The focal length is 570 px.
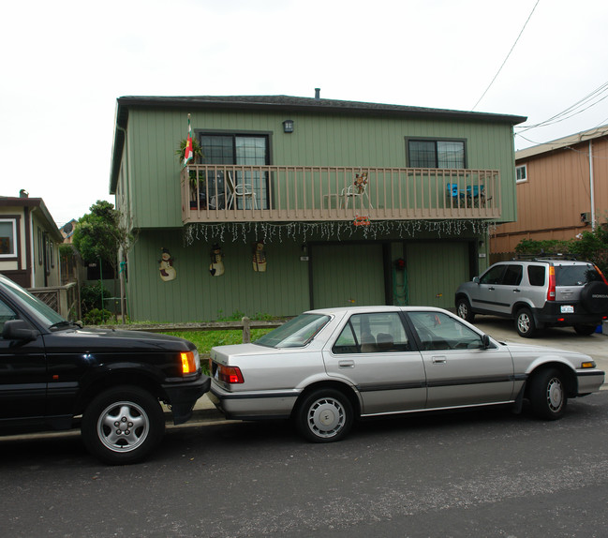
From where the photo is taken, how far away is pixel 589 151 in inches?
749

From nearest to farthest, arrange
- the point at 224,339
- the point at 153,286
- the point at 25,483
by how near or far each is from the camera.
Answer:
the point at 25,483
the point at 224,339
the point at 153,286

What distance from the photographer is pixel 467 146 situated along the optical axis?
16469 millimetres

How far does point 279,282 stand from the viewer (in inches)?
607

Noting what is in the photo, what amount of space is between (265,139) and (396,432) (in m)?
10.3

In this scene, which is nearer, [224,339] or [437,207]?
[224,339]

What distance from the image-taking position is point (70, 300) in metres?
15.0

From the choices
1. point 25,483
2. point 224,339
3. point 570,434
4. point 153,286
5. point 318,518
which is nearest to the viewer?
point 318,518

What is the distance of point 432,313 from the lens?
6.52 meters

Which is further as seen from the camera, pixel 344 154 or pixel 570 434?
pixel 344 154

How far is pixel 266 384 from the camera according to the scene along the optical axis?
5699 mm

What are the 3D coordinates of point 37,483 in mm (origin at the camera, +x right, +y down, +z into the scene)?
(-2242, 1797, 4820)

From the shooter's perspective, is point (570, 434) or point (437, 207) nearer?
point (570, 434)

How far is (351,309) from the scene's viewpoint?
6434 millimetres

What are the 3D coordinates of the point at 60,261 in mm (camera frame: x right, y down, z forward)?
(-11395, -329, 26859)

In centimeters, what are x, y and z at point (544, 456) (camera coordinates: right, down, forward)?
(223, 174, 531)

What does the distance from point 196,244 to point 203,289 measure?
117 cm

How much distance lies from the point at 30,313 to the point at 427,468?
3835 mm

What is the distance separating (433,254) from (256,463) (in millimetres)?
12397

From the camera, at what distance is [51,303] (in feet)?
36.6

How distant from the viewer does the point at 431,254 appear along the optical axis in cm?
1675

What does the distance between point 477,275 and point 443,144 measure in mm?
3907

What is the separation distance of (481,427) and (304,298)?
373 inches
